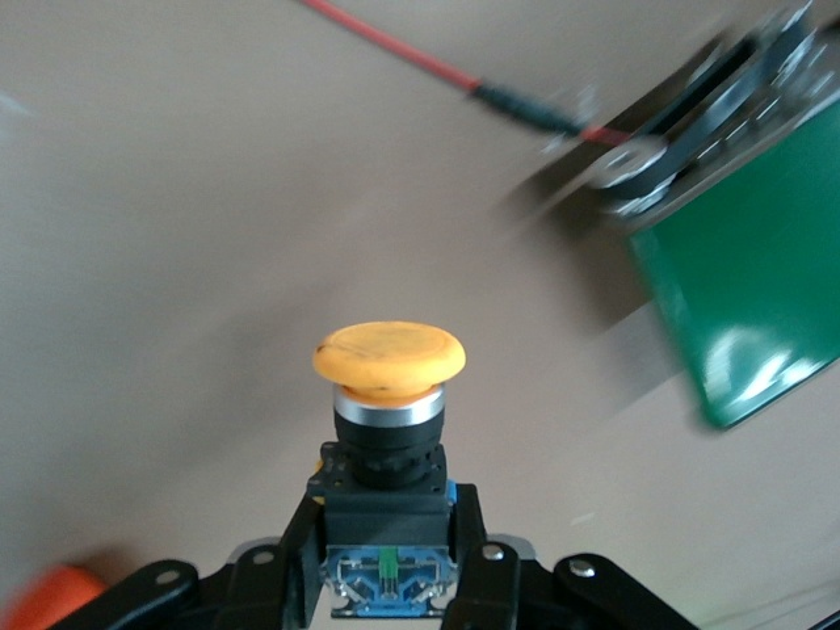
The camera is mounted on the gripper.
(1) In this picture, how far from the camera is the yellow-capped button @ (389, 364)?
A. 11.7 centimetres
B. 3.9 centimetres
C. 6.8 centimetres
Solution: A.
